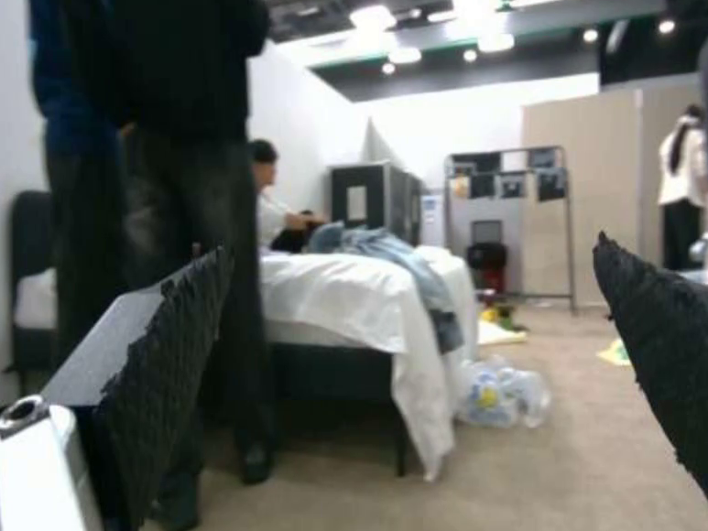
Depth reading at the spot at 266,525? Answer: 132 cm
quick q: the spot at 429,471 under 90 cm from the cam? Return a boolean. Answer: false
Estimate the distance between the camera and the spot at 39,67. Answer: 144 cm
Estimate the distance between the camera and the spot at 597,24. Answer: 672 cm
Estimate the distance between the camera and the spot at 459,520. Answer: 129 cm
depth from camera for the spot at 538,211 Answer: 514 cm
